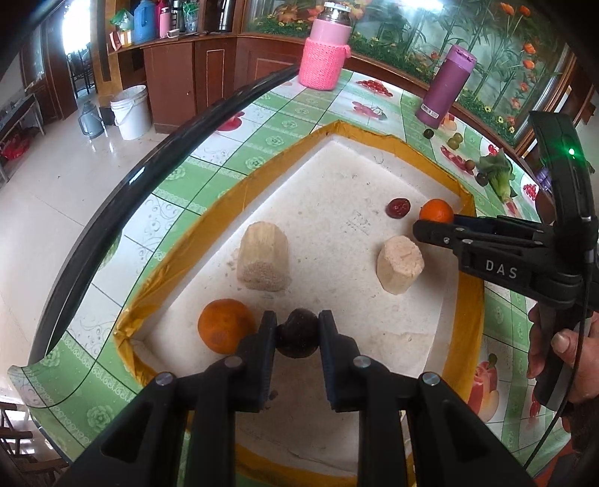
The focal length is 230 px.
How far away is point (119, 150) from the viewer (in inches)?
46.42

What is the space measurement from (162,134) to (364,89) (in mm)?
1527

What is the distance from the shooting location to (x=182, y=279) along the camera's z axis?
13.4 cm

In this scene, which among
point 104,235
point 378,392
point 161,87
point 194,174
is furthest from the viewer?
point 161,87

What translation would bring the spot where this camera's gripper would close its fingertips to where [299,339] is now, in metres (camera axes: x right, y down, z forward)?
(0.002, 0.005, -0.022)

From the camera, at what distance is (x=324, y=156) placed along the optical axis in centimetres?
23.2

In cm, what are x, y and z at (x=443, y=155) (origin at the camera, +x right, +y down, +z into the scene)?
(26.7, -18.6, 32.4)

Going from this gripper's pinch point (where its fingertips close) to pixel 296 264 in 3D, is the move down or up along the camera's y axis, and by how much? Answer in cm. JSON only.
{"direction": "up", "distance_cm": 3.0}

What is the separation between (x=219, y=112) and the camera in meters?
0.24

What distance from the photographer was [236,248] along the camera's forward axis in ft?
0.53

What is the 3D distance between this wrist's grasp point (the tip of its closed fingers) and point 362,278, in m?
0.07

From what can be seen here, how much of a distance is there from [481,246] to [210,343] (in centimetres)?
15.6

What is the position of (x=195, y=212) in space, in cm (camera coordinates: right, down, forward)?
(-8.2, -3.7, 17.2)

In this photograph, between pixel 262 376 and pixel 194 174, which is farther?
pixel 194 174

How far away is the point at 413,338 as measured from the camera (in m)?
0.15

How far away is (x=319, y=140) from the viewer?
0.22 meters

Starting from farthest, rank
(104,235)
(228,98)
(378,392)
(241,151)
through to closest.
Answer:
(228,98) > (241,151) > (104,235) > (378,392)

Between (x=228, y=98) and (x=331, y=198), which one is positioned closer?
(x=331, y=198)

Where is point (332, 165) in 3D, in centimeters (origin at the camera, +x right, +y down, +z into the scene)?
(3.9, -9.8, 22.8)

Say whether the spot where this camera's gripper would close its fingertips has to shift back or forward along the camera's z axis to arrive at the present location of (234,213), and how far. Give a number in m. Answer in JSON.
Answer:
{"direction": "forward", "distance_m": 0.023}

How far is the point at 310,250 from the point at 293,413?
0.380 feet

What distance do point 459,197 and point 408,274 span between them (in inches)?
5.90

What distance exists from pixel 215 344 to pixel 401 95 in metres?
0.63

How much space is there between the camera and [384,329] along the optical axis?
0.15 m

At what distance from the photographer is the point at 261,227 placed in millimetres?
139

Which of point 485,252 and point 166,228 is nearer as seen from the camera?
point 485,252

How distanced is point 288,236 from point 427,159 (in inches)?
7.06
